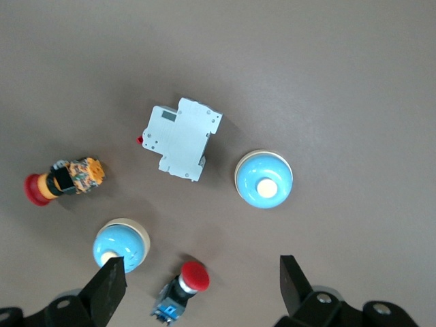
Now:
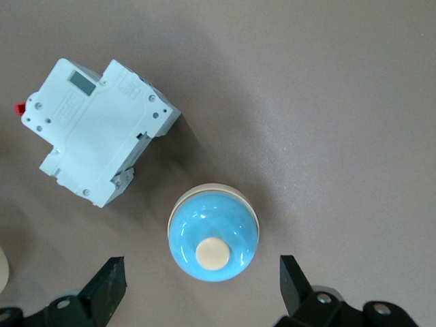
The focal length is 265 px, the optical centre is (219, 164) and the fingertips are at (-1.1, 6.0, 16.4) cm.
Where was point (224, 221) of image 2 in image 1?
[268, 170]
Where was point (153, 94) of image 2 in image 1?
[208, 109]
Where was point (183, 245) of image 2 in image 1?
[249, 190]
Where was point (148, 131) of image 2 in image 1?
[211, 130]
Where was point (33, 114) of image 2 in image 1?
[148, 141]
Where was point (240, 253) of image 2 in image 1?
[282, 185]
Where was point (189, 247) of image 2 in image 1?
[253, 189]
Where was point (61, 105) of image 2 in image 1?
[161, 131]
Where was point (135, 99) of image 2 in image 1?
[199, 115]
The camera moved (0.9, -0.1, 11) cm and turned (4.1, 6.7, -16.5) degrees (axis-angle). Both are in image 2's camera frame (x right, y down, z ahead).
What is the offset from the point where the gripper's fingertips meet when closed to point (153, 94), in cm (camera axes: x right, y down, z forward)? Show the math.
In image 1: (208, 109)
Lens distortion: small
With the camera's turn undone = (208, 109) rotated by (-4.1, -6.7, 16.5) degrees = (191, 123)
Disparity in x = 191 - 153 = 38 px
Pixels from centre = 191 - 219 = -28 px
Depth = (focal length · move right - pixels from centre · move ahead) / disparity = (265 · 0.9 - (-28) · 11) / 38 = (238.5 - (-308)) / 38 = 546.5 / 38 = 14.4 cm
Right of the camera = (x - centre x) · depth / focal length = (153 - 219) · 14.4 / 265 = -3.6 cm
Down from the camera = (y - centre y) · depth / focal length = (94 - 164) · 14.4 / 265 = -3.8 cm
From the fingertips = (right, down, depth) - fingertips = (-3.6, -3.8, 14.4) - (-1.1, 6.0, 16.4) = (-2.5, -9.8, -2.0) cm
Between the fingers? no
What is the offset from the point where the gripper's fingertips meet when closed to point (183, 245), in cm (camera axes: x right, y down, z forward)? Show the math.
In image 1: (249, 190)
Lens distortion: small
With the camera's turn undone = (249, 190) rotated by (-4.1, -6.7, 16.5) degrees = (207, 212)
Disparity in y = 212 - 245 = -33 px
Pixels from centre = 212 - 164 = 48 px
Depth = (focal length · move down - pixels from centre · move ahead) / disparity = (265 · (-0.1) - 48 · 11) / (-33) = (-26.5 - 528) / (-33) = -554.5 / (-33) = 16.8 cm
Right of the camera = (x - centre x) · depth / focal length = (183 - 219) · 16.8 / 265 = -2.3 cm
Down from the camera = (y - centre y) · depth / focal length = (245 - 164) · 16.8 / 265 = 5.1 cm
From the fingertips = (right, down, depth) - fingertips = (-2.3, 5.1, 16.8) - (-1.1, 6.0, 16.4) = (-1.2, -0.9, 0.4) cm
Between the fingers? maybe
